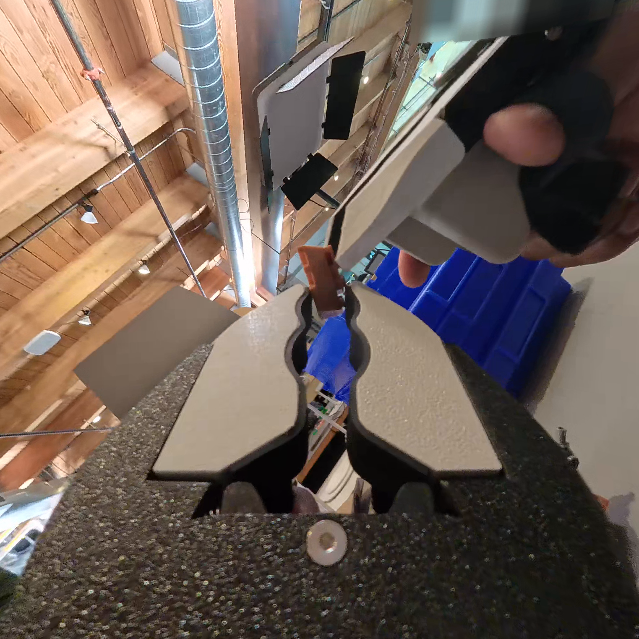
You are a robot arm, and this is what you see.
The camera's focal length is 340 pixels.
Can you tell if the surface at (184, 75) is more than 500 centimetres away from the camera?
no
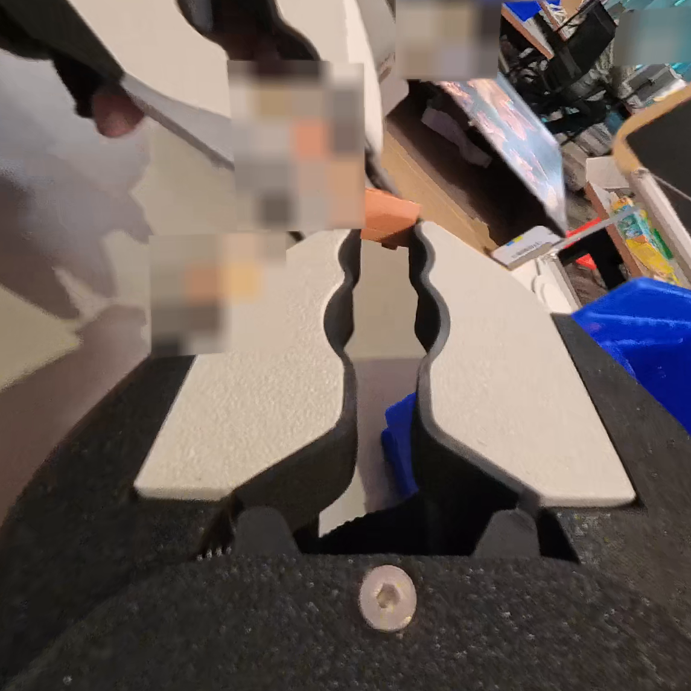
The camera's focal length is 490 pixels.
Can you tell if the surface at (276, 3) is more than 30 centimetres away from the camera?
no
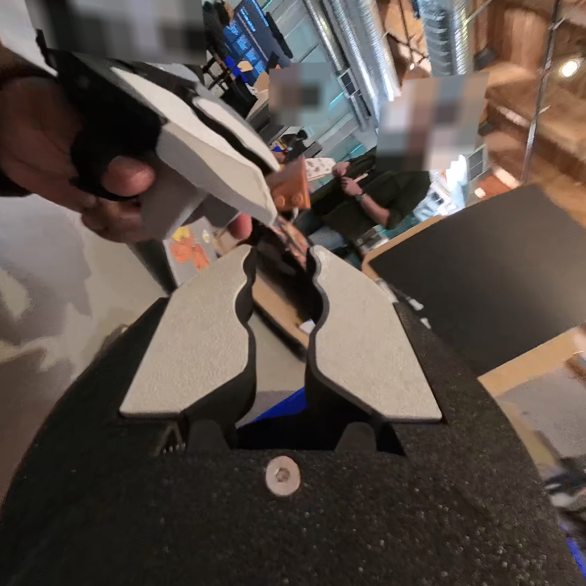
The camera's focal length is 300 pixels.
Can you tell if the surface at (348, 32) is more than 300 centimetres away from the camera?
yes
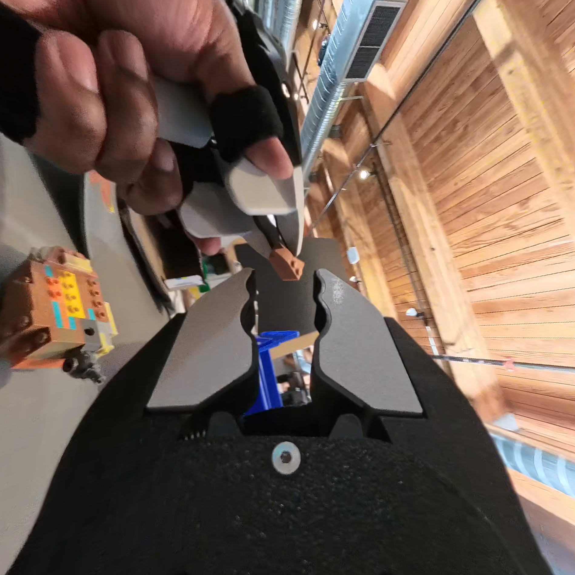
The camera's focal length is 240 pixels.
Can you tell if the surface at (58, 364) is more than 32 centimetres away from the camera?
no
